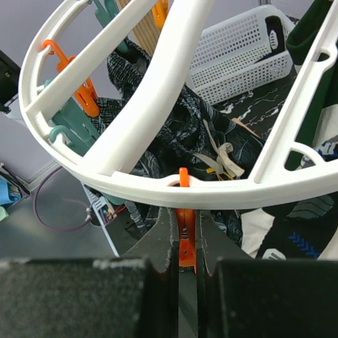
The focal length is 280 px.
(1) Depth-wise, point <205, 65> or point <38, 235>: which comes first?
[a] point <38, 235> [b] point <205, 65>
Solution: [a]
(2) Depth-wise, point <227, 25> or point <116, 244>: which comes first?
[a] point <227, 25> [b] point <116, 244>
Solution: [b]
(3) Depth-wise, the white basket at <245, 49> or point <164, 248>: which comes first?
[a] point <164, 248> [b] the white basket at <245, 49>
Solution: [a]
